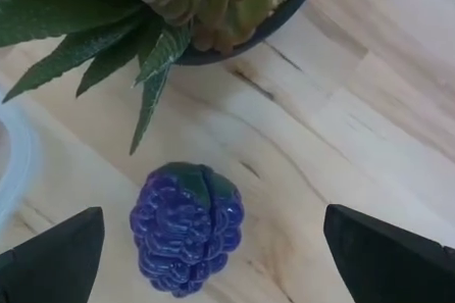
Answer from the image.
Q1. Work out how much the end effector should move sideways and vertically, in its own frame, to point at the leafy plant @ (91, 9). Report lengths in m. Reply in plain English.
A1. Aligning the claw with the leafy plant @ (91, 9) in the gripper's own frame takes 0.038m left and 0.063m up.

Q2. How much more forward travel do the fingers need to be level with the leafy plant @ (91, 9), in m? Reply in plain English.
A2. The fingertips would draw level with the leafy plant @ (91, 9) after a forward move of 0.010m.

